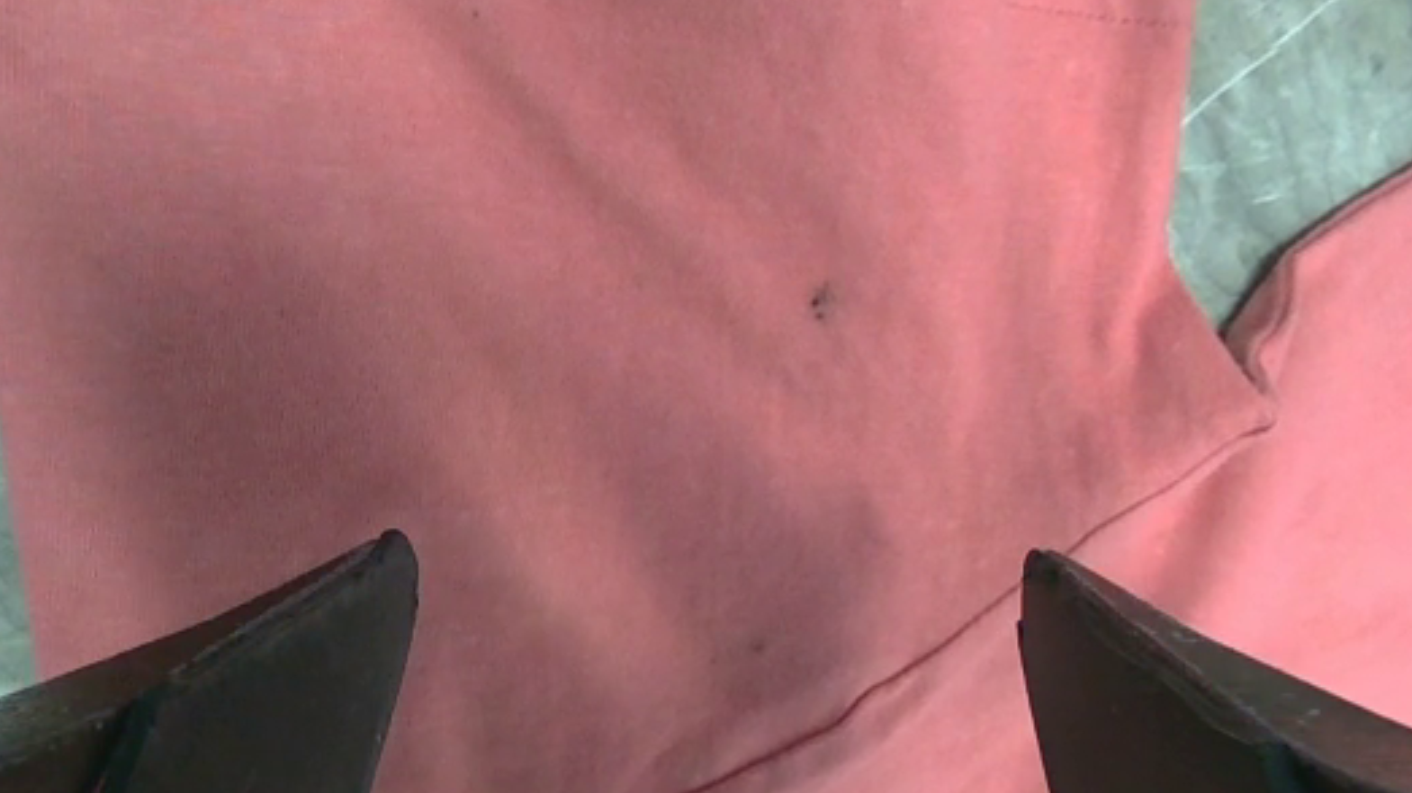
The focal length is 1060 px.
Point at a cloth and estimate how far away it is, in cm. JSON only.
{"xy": [625, 195], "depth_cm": 16.0}
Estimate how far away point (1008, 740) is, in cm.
22.3
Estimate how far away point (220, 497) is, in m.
0.150
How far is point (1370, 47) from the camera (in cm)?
20.7
